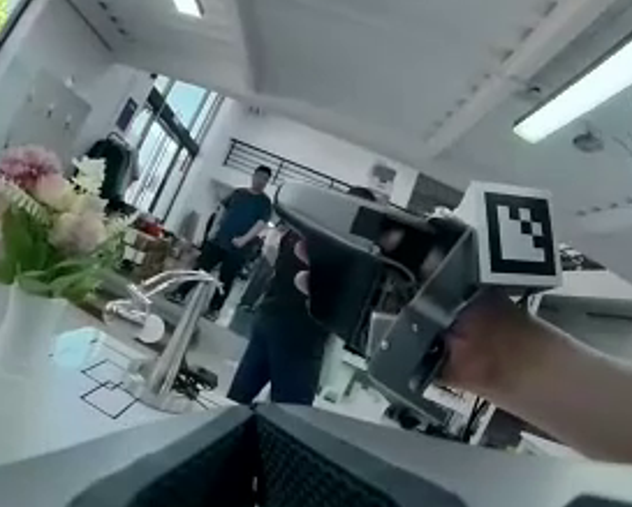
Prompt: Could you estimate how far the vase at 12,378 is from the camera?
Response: Approximately 254mm.

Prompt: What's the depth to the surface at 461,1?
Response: Approximately 1742mm.

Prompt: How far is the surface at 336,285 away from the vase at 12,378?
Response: Approximately 322mm.

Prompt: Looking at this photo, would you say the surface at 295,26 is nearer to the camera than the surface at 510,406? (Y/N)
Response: N.

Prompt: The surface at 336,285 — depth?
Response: Approximately 269mm.

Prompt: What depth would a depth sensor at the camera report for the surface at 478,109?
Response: Approximately 2491mm.

